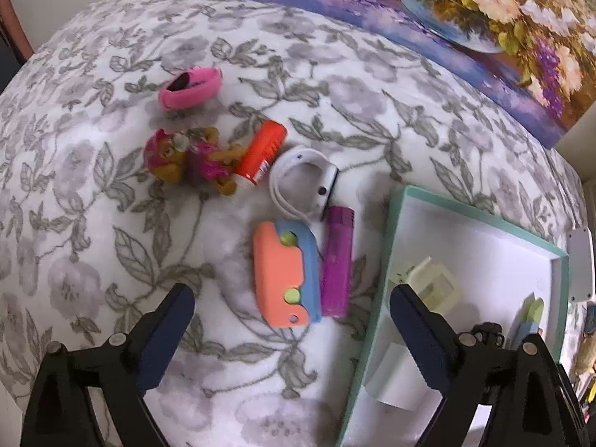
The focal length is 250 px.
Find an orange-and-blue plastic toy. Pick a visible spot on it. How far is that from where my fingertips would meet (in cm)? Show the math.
Where the fingertips would meet: pixel (290, 282), depth ≈ 13.1 cm
Orange-and-blue plastic toy: pixel (285, 246), depth ≈ 16.3 cm
Forward = object depth - fingertip depth = 16.3 - 13.1 = 3.2 cm
Right of the fingertips ≈ -0.3 cm
Down from the fingertips ≈ -1.5 cm
Total distance = √(forward² + right² + down²) = √(3.2² + (-0.3)² + (-1.5)²) = 3.5 cm
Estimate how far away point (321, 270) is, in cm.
17.8
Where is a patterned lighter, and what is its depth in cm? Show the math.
Location: (336, 276)
Edge pixels: (333, 316), (340, 206)
Span in the image = √((340 - 333)² + (316 - 206)²) = 110 px
Physical span ≈ 7.9 cm
Distance from the camera = focal length × physical span / span in the image = 250 × 7.9 / 110 = 18.0 cm
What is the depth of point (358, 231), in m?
0.191
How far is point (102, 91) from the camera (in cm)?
21.7
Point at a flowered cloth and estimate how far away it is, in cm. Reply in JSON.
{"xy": [73, 242], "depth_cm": 16.5}
